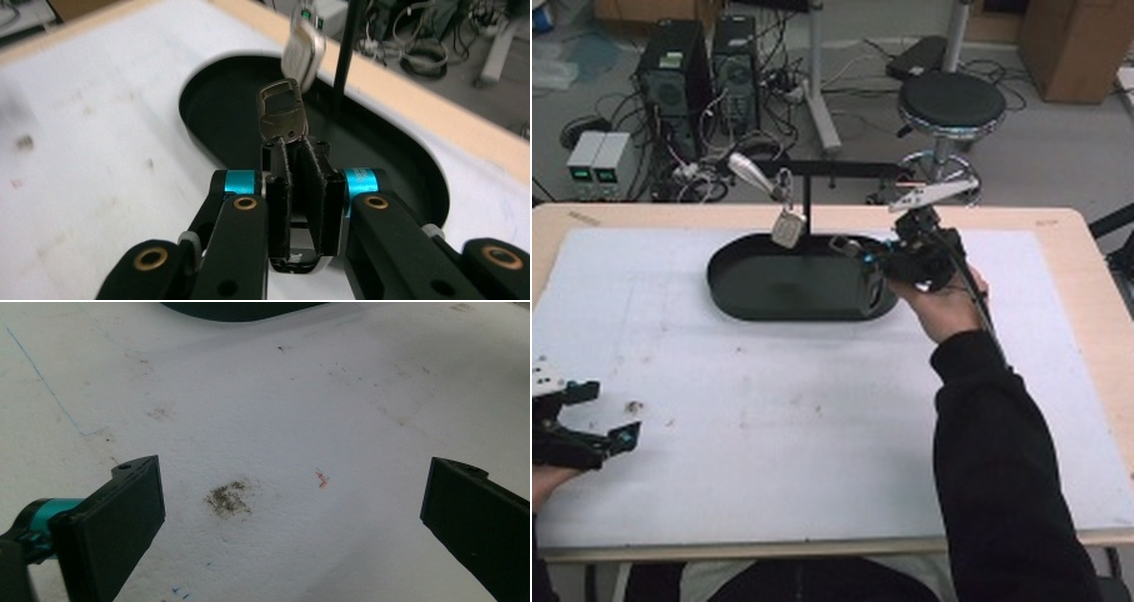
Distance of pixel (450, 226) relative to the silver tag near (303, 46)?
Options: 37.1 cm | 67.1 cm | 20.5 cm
20.5 cm
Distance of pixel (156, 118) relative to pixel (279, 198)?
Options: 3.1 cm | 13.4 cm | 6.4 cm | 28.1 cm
28.1 cm
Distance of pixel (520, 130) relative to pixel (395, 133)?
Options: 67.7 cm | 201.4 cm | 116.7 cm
116.7 cm
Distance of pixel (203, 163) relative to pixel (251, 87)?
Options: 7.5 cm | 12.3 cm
12.3 cm
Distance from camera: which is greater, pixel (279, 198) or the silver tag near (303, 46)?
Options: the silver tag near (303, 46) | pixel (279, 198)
the silver tag near (303, 46)
